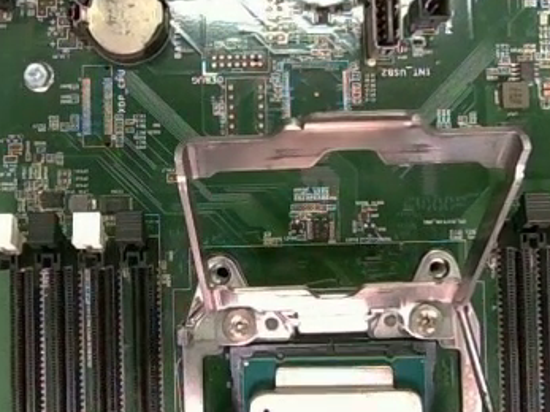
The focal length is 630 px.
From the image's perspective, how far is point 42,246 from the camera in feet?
0.48

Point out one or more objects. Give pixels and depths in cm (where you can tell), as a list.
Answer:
- coin battery (124,18): 15.7 cm
- cpu cover (349,135)

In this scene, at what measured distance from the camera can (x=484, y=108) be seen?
0.16 meters

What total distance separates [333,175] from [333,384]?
0.171 ft

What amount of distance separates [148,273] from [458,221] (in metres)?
0.08

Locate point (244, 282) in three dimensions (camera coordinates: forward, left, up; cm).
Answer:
(16.0, 0.8, -1.9)

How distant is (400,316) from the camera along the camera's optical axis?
15.9 cm

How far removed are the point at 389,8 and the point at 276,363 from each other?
3.56 inches

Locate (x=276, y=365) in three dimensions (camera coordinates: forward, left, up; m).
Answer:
(0.155, 0.000, -0.039)

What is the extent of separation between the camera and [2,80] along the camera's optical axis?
163 millimetres

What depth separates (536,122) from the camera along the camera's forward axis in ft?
0.53

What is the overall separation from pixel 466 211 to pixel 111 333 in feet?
0.32

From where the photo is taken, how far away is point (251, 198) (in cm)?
16.2

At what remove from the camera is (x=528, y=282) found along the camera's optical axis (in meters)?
0.16

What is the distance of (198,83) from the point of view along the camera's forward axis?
163 millimetres
